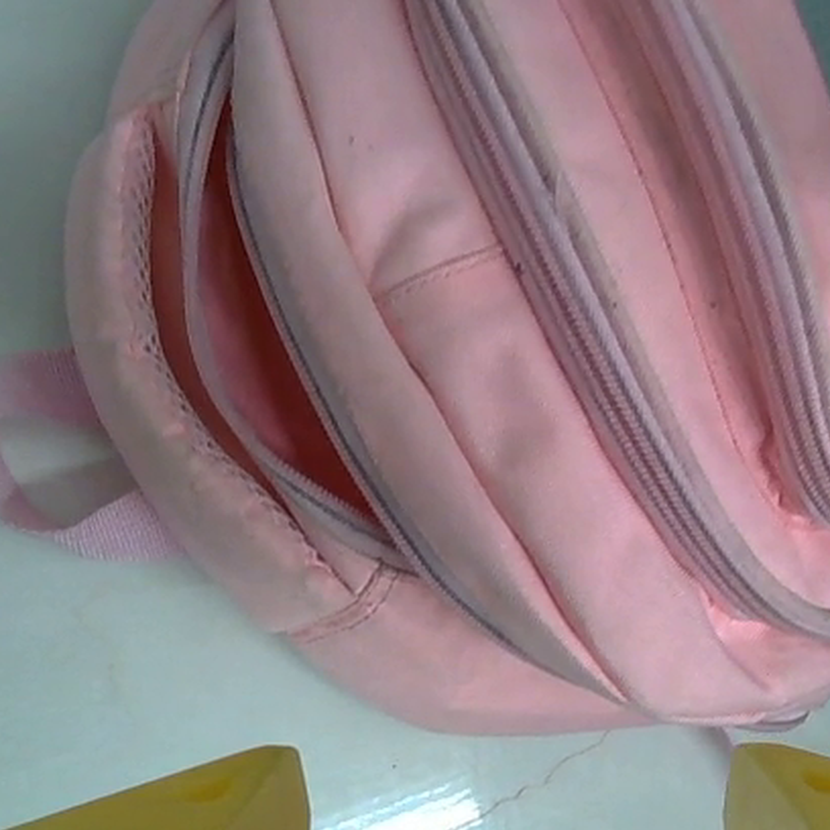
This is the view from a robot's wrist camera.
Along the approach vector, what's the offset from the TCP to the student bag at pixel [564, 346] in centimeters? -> 10
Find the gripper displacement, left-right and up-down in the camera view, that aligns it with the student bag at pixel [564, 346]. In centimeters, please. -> 1 right and 2 up
